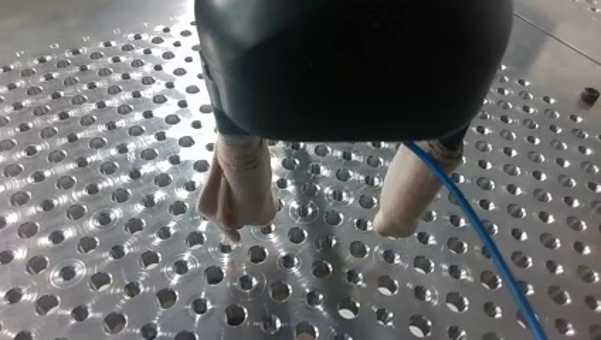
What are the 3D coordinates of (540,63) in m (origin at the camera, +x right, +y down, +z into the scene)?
(0.162, -0.083, 0.297)

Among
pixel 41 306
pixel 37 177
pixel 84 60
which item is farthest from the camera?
pixel 84 60

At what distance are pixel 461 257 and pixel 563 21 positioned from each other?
0.836ft

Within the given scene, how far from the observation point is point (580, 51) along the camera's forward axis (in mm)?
310

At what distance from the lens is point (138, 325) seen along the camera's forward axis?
16.2cm

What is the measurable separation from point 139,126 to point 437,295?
172 mm

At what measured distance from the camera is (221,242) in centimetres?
18.7

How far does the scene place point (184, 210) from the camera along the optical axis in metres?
0.199

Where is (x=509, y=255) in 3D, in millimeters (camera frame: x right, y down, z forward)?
(91, 32, 192)

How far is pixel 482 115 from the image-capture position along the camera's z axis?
259mm

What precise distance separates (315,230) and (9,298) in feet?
0.406

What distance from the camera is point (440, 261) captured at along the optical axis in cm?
18.8

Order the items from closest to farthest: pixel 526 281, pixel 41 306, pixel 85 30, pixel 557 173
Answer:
pixel 41 306 < pixel 526 281 < pixel 557 173 < pixel 85 30

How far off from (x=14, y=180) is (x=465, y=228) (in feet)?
0.694

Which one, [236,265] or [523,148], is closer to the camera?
[236,265]

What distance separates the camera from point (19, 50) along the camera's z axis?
270 mm

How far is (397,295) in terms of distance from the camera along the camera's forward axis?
17.6 centimetres

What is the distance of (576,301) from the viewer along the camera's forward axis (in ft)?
0.587

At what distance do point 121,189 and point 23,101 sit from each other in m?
0.092

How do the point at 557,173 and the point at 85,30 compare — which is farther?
the point at 85,30

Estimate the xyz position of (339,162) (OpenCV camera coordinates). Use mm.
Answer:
(18, -11, 224)

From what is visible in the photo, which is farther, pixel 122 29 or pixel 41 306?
pixel 122 29

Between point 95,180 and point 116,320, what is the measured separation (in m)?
0.074
